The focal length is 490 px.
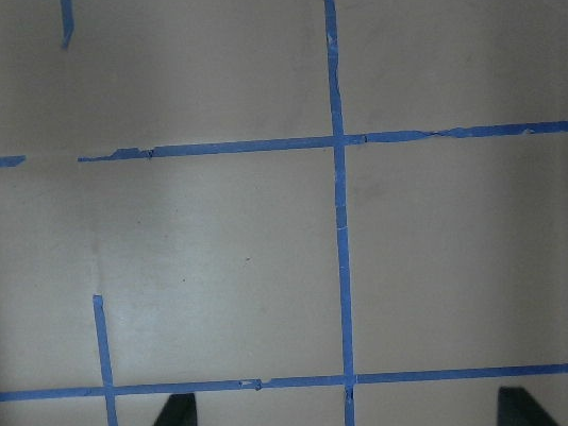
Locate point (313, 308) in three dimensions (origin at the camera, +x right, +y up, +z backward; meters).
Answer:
(0.029, -0.096, -0.492)

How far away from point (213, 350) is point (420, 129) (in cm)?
29.9

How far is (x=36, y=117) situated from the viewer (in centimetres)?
48.5

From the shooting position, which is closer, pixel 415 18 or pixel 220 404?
pixel 415 18

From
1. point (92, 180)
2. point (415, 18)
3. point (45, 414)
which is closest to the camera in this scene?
point (415, 18)

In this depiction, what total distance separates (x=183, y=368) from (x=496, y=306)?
1.053 feet

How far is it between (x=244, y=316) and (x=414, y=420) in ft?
0.675

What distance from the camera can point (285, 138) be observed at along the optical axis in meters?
0.474

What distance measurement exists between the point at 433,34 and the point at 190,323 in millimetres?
364

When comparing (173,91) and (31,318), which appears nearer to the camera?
(173,91)

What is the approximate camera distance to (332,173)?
47.5cm

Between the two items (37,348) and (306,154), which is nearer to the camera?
(306,154)

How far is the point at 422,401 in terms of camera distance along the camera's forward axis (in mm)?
497

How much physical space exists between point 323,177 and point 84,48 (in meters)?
0.255

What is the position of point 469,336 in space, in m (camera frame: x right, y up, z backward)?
(0.186, -0.124, -0.486)

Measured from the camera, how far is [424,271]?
48.1 cm

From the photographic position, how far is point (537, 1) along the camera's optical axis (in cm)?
44.5

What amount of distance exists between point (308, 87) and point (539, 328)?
330 mm

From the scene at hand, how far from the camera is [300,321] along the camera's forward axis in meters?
0.494

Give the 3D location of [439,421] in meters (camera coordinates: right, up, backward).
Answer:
(0.160, -0.215, -0.498)

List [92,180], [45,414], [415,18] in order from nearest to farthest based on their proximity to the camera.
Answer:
[415,18]
[92,180]
[45,414]

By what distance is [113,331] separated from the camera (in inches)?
19.93

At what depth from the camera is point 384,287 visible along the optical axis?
0.485m
